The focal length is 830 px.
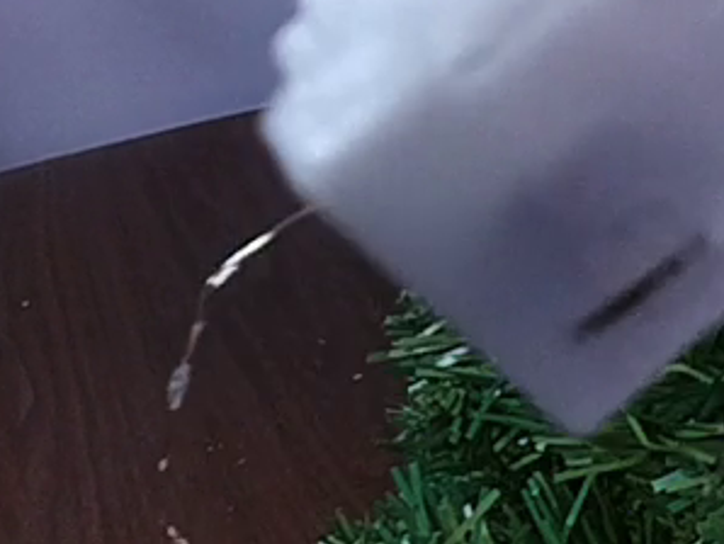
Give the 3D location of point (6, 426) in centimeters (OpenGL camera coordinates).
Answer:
(-21.6, -9.5, -46.5)

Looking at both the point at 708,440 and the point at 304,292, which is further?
the point at 304,292

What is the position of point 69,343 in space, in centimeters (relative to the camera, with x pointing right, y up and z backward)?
(-19.4, -4.9, -52.3)

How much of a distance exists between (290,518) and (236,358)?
127 mm

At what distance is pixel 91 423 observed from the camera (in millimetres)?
467

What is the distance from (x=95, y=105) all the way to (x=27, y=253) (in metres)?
0.23

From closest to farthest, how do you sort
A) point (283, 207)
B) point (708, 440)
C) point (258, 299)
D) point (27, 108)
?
point (708, 440) < point (258, 299) < point (283, 207) < point (27, 108)

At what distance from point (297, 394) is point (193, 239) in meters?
0.18

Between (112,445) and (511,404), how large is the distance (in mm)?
346

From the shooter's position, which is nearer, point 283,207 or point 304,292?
point 304,292

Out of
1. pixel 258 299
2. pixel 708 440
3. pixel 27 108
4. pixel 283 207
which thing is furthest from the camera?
pixel 27 108

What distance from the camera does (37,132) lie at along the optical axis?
763 mm

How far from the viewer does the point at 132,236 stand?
2.024 ft

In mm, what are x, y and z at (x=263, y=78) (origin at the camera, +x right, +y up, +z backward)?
(-103, 196, -829)

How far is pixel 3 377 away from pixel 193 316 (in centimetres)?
13.4

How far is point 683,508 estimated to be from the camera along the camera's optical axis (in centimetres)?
14.4

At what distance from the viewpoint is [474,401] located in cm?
17.2

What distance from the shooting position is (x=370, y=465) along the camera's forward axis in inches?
17.32

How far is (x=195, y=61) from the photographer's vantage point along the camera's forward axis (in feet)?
2.59

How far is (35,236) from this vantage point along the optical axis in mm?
623

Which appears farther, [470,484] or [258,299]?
[258,299]

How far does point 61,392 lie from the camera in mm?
489

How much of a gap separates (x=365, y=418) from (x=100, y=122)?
472 mm
